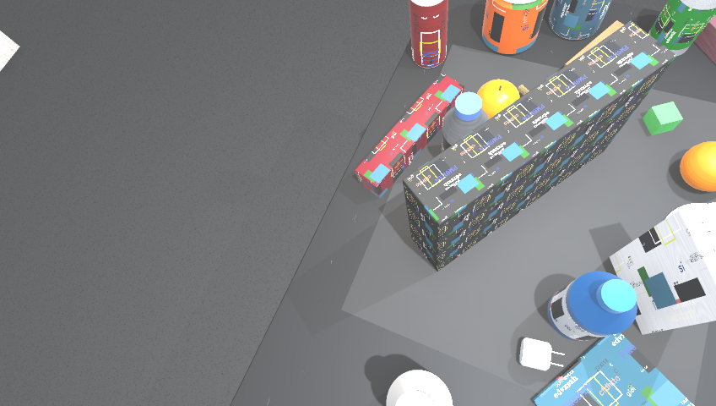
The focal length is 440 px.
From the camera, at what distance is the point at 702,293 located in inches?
15.37

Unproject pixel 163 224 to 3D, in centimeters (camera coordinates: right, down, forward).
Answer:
(-76.2, 8.4, 174.1)

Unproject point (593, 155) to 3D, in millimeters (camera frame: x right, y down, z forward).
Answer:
(305, -62, 577)

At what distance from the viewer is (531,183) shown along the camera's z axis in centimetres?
49.0

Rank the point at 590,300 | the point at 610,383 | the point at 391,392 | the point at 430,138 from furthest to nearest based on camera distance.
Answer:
the point at 430,138 → the point at 610,383 → the point at 590,300 → the point at 391,392

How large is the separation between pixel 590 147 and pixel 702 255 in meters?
0.185

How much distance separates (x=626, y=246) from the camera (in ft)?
1.651

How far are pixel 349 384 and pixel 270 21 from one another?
73.25 inches

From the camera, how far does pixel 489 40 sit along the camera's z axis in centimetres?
67.2

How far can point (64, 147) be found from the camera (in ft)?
6.421

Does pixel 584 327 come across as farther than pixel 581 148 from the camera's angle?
No

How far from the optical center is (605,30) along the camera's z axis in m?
0.640

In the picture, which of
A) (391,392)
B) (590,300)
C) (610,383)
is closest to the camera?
(391,392)

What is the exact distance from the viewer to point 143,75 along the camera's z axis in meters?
2.036

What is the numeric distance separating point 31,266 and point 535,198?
1.953m

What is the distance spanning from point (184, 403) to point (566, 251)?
138.7 centimetres

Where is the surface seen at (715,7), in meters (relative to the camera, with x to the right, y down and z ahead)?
(0.444, -0.243, 0.553)

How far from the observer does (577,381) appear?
50.1cm

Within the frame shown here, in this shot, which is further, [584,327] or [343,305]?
[343,305]

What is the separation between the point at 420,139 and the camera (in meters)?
0.615

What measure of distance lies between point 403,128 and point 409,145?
2.9 centimetres

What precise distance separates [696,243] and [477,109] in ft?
0.784

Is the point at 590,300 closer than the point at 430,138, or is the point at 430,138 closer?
the point at 590,300
